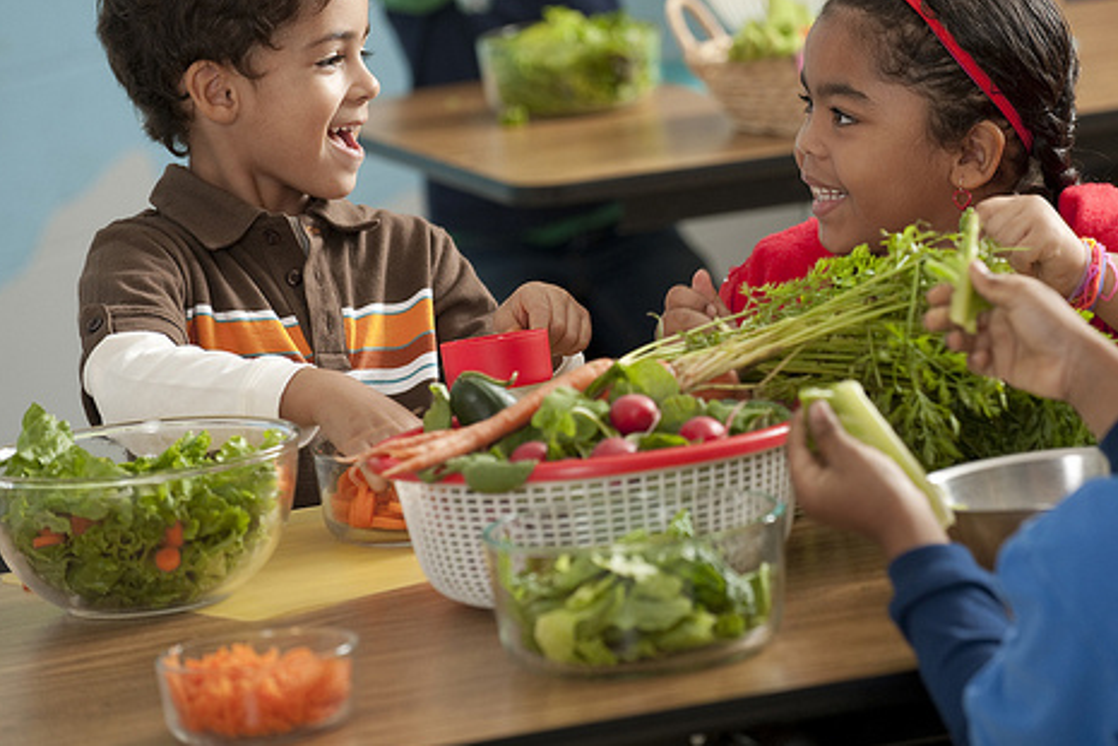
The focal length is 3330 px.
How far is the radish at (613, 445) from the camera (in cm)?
208.8
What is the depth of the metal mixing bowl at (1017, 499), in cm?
214.5
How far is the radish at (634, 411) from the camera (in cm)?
213.0
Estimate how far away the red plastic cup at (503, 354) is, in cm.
234.9
